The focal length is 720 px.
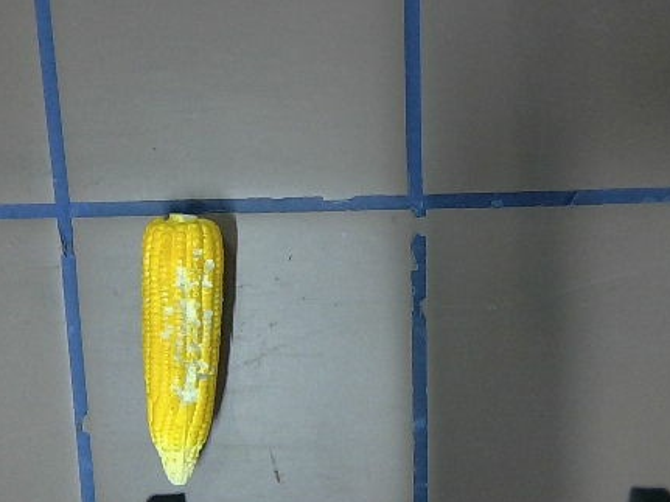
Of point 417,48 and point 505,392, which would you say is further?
point 505,392

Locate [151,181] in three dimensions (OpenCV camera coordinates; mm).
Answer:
(-123, -47, 487)

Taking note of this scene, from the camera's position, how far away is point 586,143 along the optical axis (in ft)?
1.534

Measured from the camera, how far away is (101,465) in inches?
20.64

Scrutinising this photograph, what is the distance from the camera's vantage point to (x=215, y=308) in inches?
18.50

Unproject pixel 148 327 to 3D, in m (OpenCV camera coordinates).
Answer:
(-0.120, 0.049, 0.465)

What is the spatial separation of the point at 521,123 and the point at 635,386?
197 mm

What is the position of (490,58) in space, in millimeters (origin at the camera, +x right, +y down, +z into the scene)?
(100, -124, 462)

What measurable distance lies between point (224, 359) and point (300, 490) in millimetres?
110

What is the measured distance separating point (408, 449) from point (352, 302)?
11.4 centimetres

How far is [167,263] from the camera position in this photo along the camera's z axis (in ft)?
1.486

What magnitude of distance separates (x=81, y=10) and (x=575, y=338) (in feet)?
1.292

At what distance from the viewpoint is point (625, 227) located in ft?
1.560

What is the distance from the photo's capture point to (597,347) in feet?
1.609

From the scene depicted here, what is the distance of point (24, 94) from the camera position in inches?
18.94

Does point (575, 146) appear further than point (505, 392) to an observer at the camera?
No

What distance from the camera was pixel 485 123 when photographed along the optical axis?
469 millimetres

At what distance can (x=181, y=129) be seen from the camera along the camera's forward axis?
480 mm

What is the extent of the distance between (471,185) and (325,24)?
0.465ft

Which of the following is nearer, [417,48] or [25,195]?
[417,48]

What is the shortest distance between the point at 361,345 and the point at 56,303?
8.43 inches
